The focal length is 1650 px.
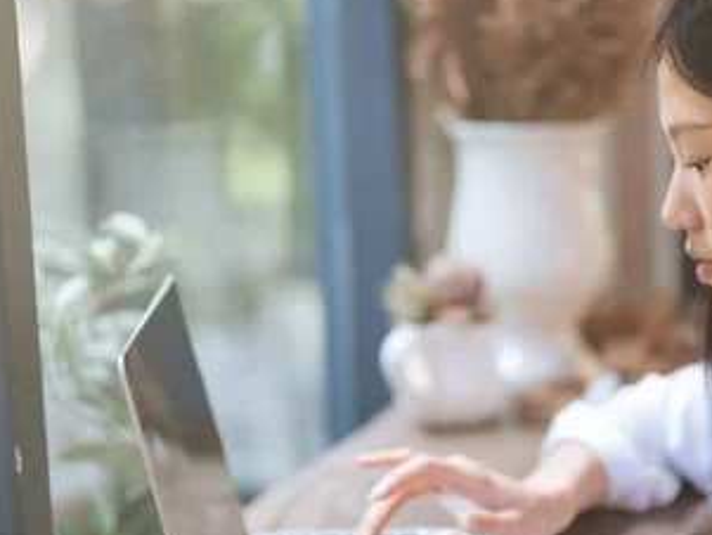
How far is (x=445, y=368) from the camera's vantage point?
2077 mm

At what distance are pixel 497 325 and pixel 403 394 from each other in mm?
208

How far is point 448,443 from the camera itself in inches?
80.5

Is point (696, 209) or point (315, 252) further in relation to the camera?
point (315, 252)

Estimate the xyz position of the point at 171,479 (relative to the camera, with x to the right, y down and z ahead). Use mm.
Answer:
(-148, 170, 1337)

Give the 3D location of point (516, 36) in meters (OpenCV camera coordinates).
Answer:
(0.21, -0.30, 2.15)

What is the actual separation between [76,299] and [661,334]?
0.94 metres

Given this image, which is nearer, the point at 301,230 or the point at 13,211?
the point at 13,211

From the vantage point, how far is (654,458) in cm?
174

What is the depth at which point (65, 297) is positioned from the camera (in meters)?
1.62

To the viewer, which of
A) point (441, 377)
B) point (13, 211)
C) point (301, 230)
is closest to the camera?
point (13, 211)

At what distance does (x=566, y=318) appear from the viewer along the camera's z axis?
2.27 metres

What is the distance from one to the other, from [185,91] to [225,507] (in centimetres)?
77

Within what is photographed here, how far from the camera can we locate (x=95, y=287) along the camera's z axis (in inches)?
66.7

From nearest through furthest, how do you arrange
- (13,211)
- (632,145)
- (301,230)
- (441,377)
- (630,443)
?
(13,211), (630,443), (441,377), (301,230), (632,145)

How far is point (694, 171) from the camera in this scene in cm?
137

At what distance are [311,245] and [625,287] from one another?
27.6 inches

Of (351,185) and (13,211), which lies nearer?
(13,211)

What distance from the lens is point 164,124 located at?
207 cm

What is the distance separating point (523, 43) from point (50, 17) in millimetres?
692

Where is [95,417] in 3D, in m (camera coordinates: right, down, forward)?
(-0.26, 0.15, 1.64)

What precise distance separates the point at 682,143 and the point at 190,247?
2.97ft

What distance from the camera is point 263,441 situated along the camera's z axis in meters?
2.38
